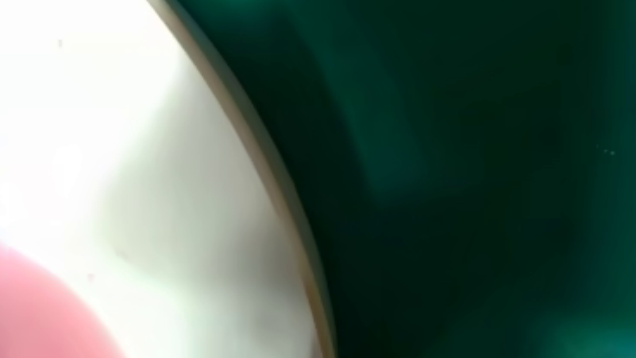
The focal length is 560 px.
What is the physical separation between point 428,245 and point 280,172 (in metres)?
0.026

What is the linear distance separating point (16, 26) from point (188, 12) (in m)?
0.032

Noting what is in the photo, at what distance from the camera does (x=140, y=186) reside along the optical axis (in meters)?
0.097

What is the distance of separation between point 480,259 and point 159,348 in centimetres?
6.2

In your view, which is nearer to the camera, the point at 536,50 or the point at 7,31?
the point at 536,50

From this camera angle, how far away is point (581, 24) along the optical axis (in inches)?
2.84

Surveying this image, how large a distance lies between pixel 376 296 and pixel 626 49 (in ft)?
0.168

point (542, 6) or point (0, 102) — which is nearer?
point (542, 6)

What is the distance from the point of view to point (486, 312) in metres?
0.087

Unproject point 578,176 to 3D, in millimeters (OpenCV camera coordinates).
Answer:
(37, 0, 77)

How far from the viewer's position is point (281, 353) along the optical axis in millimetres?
97

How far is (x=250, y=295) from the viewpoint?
3.76 inches

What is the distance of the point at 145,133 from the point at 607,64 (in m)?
0.070

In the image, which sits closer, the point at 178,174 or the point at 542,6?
the point at 542,6

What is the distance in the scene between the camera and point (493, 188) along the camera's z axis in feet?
0.268

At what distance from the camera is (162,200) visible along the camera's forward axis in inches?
3.78

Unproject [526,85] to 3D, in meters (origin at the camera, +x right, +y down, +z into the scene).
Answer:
(0.029, -0.013, 0.076)

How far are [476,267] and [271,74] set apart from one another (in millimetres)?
43

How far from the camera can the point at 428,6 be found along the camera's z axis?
0.254 feet

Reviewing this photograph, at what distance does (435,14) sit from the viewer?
7.7cm

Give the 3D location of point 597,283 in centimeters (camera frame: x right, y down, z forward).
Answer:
(4.1, 1.5, 8.1)
